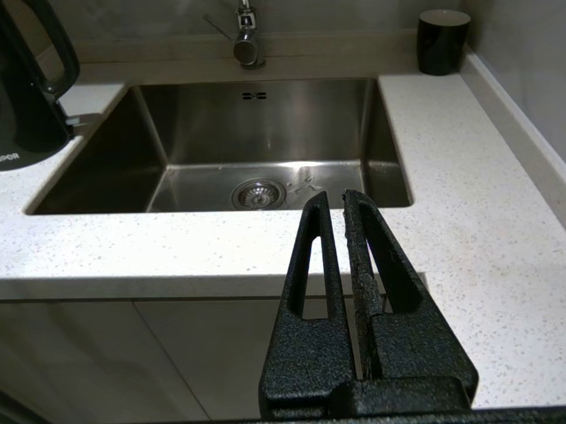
<question>Is the spot at pixel (280, 82) out past 100 centimetres from the camera? (Y/N)</question>
<answer>N</answer>
<question>Where along the depth axis is the spot at pixel (481, 324), counting from the camera? Tell me briefly.</question>
<answer>Depth: 33.9 centimetres.</answer>
<question>What's the range from the camera to the sink at (287, 165)? Answer in a sentence.</question>
<answer>It's roughly 88.6 centimetres from the lens.</answer>
<question>Say the depth of the spot at pixel (125, 50). Tell me briefly.</question>
<answer>84.5 centimetres.</answer>
<question>In terms of depth, which comes first from the camera: the spot at pixel (183, 218) or the spot at pixel (30, 164)? Answer in a sentence.</question>
<answer>It's the spot at pixel (183, 218).</answer>
